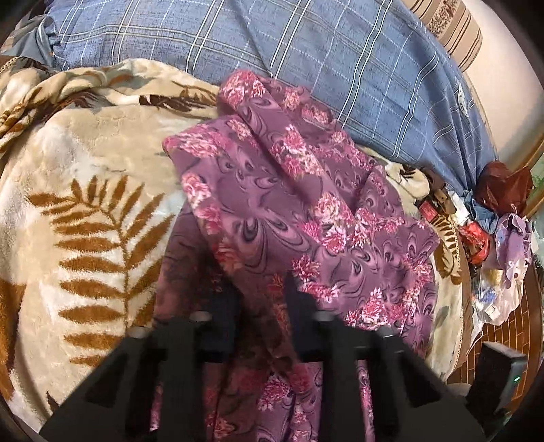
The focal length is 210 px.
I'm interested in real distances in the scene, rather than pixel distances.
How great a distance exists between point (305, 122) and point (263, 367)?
12.29 inches

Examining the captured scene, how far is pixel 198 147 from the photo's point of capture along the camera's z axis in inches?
5.39

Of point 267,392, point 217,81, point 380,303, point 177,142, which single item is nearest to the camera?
point 267,392

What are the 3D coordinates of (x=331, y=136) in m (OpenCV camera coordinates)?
(0.116, -0.143, 0.314)

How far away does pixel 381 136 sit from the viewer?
0.356m

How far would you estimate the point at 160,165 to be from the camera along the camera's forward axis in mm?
171

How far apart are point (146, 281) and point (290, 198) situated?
0.404 ft

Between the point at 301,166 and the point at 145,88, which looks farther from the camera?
the point at 145,88

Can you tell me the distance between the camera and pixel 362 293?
0.512ft

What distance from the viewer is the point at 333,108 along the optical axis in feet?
1.066

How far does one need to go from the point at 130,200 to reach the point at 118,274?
60 millimetres

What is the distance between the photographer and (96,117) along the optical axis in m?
0.143

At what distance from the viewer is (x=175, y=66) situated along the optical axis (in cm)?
24.1

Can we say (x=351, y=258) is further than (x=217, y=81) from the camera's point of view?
No

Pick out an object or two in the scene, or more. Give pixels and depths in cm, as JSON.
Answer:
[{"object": "purple floral garment", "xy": [306, 211], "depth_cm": 16.6}, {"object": "blue plaid cover", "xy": [340, 51], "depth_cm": 25.9}, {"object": "leaf-patterned fleece blanket", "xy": [85, 190], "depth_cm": 12.4}]

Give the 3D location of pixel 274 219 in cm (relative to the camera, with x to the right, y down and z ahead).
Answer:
(0.8, -0.2, 13.8)

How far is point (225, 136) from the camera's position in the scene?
0.159 meters

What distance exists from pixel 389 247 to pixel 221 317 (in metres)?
0.223
